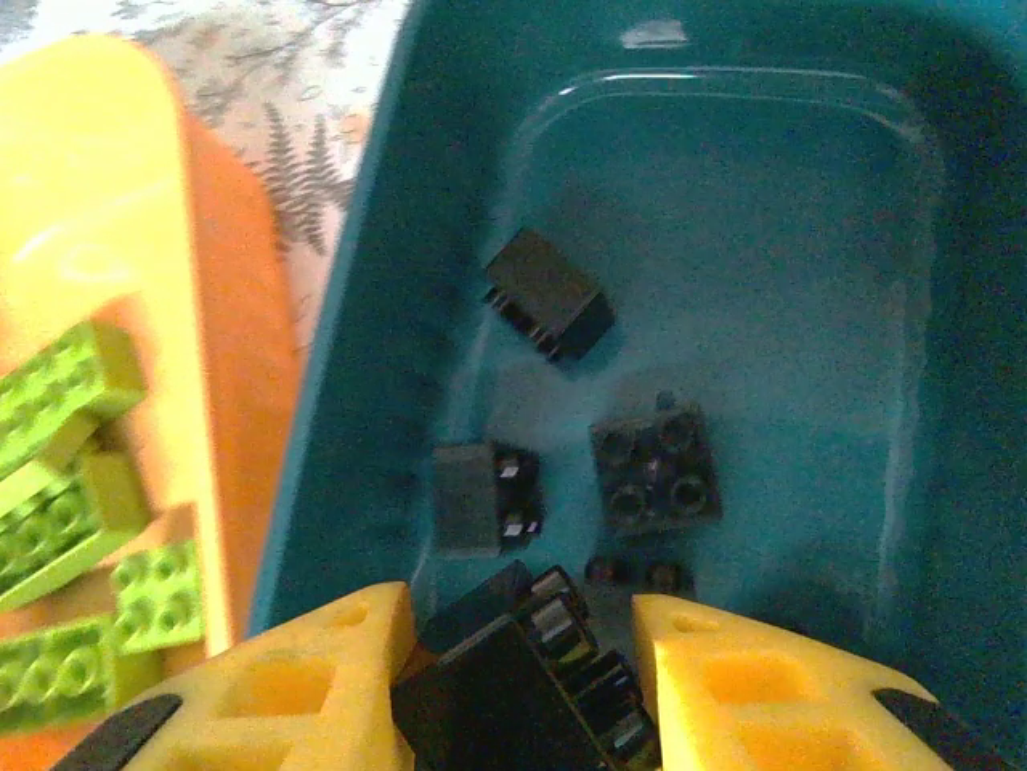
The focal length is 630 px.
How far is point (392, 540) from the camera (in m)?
0.188
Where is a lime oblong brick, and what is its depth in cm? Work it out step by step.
Location: (61, 673)
Edge pixels: (66, 625), (84, 718)
Size in the image = √((84 - 66)² + (718 - 625)²) = 95 px
True size ≈ 3.1 cm
Depth = focal length × true size / size in the image = 630 × 3.1 / 95 = 20.6 cm
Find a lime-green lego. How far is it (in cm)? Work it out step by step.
Location: (154, 582)
Edge pixels: (150, 551), (164, 647)
Size in the image = √((164 - 150)² + (647 - 551)²) = 97 px
True size ≈ 3.1 cm
Depth = focal length × true size / size in the image = 630 × 3.1 / 97 = 20.1 cm
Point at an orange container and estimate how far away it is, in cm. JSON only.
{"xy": [137, 225], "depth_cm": 25.9}
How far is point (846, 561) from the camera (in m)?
0.172
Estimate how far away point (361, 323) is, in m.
0.164
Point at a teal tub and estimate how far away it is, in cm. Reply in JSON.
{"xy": [787, 183], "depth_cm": 19.3}
